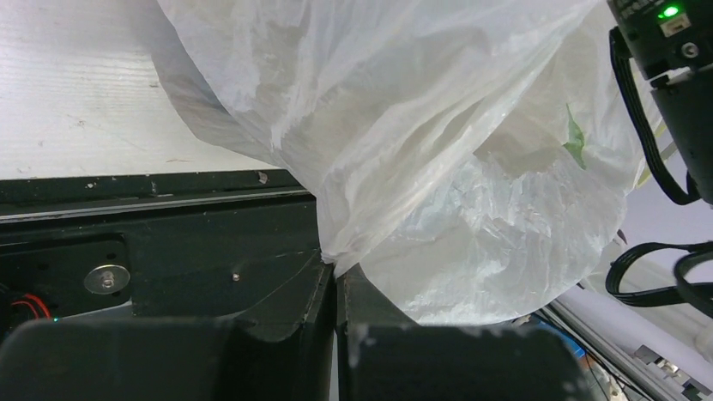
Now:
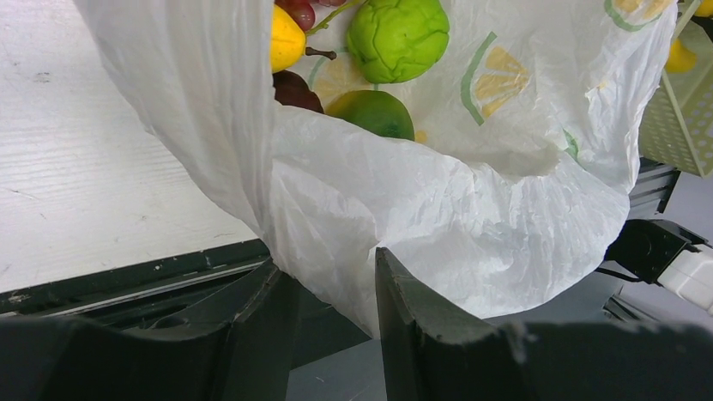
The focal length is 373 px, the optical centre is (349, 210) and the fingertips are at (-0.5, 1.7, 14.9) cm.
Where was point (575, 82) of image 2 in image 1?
[595, 68]
